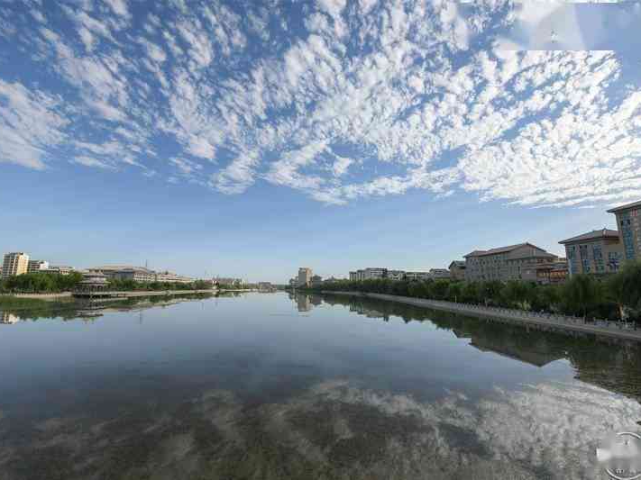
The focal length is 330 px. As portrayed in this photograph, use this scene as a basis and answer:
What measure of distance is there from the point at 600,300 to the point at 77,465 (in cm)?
5297

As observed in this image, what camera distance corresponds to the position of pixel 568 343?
33153mm

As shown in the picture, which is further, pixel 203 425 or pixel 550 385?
pixel 550 385

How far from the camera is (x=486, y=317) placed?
5700 cm

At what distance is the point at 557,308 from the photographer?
165 ft

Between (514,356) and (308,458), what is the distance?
24223 millimetres

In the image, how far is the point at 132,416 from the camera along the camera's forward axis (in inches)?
519

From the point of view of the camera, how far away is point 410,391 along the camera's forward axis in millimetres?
17656

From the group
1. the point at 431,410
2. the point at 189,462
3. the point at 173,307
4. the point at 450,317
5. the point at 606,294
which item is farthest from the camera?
the point at 173,307

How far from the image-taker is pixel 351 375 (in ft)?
67.8

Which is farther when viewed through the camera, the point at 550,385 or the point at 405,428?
the point at 550,385

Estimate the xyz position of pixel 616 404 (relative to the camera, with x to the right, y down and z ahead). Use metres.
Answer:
(13.84, 7.78, 16.23)

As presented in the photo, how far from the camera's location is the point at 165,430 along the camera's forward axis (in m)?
11.9

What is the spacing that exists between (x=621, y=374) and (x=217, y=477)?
83.1 ft

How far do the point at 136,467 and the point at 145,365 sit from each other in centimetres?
1450

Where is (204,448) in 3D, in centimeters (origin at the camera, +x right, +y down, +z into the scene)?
(-383, 682, 1063)

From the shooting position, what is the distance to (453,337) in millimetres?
38120

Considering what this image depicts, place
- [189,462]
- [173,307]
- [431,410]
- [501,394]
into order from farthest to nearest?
1. [173,307]
2. [501,394]
3. [431,410]
4. [189,462]

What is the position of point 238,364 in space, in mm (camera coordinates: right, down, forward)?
(-5842, 8793, 23030)

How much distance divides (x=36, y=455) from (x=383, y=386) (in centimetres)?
1495

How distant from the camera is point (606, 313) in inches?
1675

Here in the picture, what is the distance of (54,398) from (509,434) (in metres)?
19.7

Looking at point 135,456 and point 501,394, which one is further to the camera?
point 501,394
